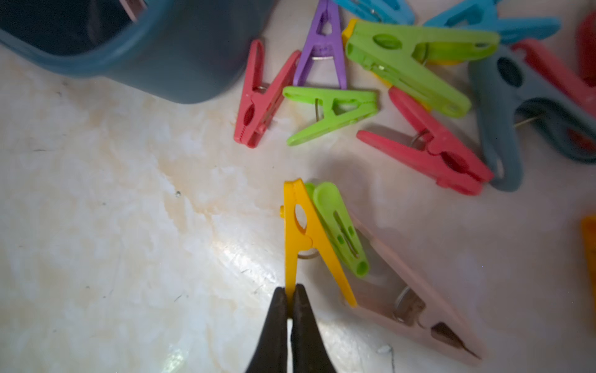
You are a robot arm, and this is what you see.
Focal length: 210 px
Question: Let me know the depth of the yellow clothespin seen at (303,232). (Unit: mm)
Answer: 89

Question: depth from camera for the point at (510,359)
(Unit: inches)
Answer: 3.6

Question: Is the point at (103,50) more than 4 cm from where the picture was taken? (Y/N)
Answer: Y

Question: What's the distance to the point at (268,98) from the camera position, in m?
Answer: 0.112

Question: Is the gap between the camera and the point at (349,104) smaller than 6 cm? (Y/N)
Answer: N

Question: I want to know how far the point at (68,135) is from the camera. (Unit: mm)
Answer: 167

